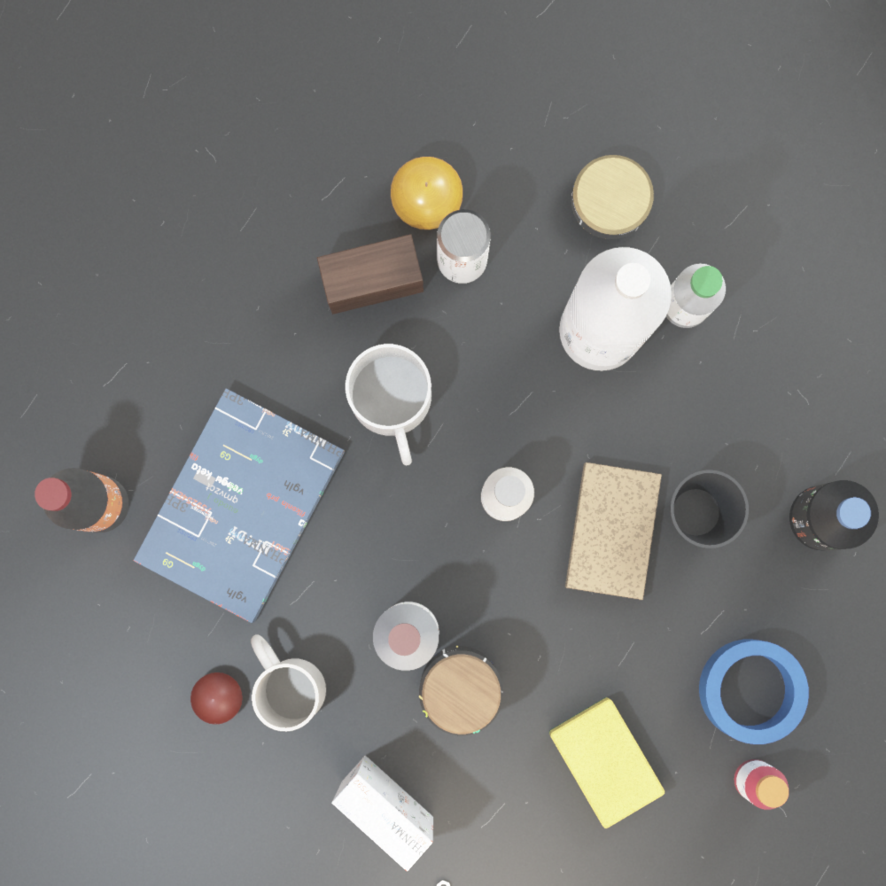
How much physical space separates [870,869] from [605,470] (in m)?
0.498

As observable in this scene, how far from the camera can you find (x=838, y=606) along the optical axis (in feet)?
5.924

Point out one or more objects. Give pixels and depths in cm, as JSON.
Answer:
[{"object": "jar", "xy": [461, 691], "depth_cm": 166.6}]

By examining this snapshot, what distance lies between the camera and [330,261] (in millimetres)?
1757

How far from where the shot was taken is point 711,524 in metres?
1.808

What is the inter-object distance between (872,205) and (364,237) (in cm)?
54.5

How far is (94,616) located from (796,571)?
74.1 centimetres

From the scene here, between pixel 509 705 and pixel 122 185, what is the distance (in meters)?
0.690

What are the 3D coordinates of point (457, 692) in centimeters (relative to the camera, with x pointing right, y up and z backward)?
(1.4, -24.2, -166.6)

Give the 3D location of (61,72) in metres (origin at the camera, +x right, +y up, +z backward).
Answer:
(-0.411, 0.400, -1.848)

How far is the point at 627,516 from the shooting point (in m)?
1.787

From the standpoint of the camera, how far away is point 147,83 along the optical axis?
6.061 feet

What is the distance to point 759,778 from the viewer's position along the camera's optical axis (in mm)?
1707

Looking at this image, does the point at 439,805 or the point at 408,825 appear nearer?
the point at 408,825

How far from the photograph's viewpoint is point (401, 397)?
1.818 metres

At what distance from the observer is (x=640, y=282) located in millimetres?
1517

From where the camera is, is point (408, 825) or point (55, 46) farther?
point (55, 46)
